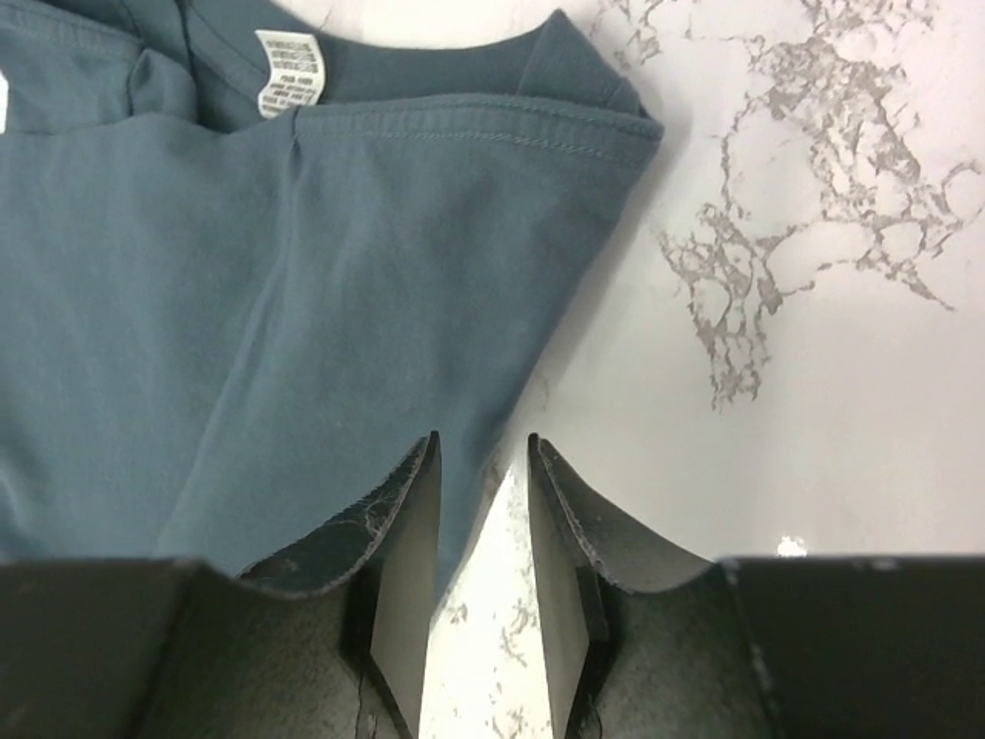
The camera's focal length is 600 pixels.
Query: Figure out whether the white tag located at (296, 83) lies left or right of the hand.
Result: left
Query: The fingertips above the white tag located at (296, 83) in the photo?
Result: no
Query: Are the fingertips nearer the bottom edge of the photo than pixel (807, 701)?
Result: no
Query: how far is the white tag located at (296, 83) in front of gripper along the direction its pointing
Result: 11.8 centimetres
